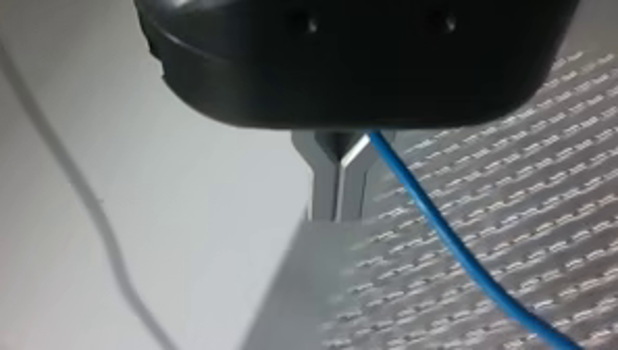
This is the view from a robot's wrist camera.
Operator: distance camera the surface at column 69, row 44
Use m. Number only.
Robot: 0.672
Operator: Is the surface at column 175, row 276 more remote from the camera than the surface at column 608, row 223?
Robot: Yes
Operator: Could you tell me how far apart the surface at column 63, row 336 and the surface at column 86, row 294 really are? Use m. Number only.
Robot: 0.033
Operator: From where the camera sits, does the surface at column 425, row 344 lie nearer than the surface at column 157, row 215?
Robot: Yes
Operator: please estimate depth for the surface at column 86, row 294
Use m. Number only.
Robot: 0.459
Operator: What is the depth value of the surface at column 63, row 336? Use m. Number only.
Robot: 0.442
